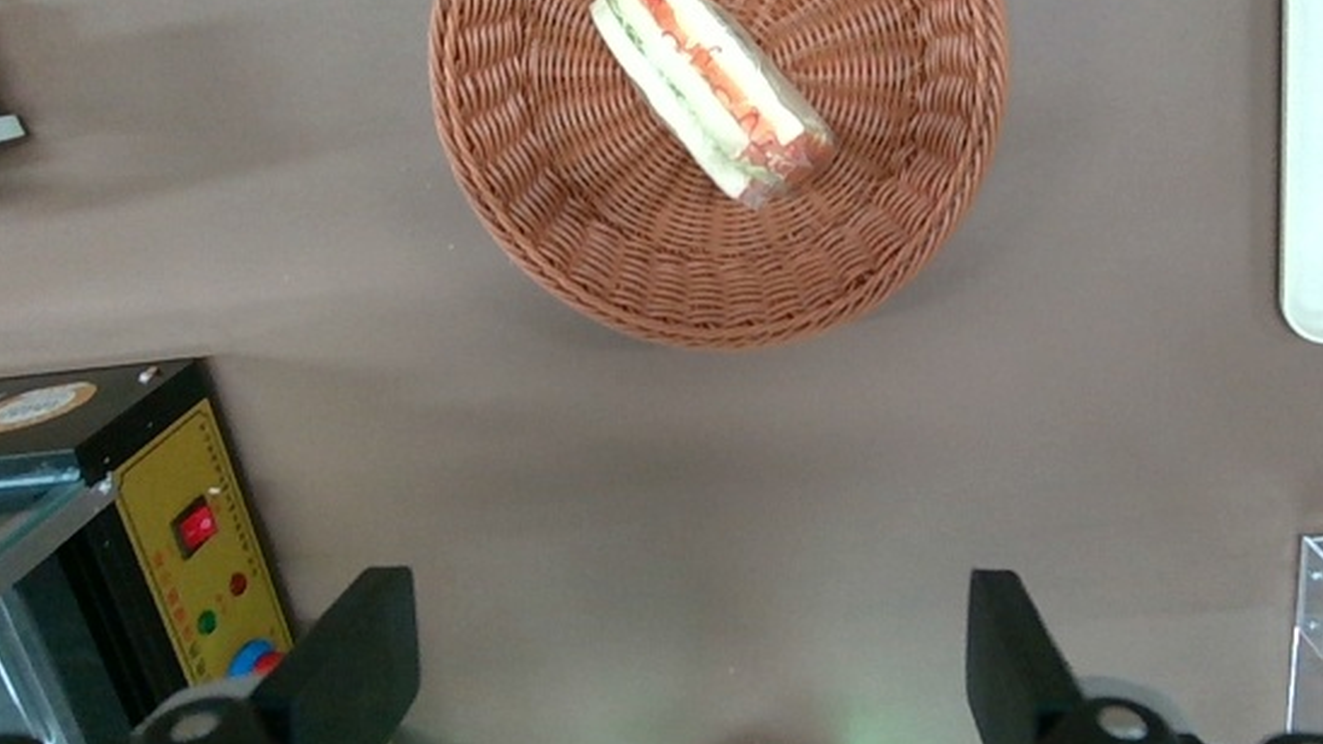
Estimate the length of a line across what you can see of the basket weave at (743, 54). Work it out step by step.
Real span ≈ 28.8 cm
Opposite edges: (433, 54), (1005, 54)
Span in pixels = 1005 - 433 = 572 px
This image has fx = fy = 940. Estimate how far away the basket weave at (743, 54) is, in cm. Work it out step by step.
Distance from the camera = focal length * real span / span in pixels = 940 * 28.8 / 572 = 47.3 cm
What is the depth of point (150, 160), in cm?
54.3
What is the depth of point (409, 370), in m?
0.589
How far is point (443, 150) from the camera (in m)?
0.542
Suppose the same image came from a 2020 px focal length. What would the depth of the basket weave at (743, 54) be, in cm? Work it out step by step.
Distance from the camera = focal length * real span / span in pixels = 2020 * 28.8 / 572 = 101.7 cm
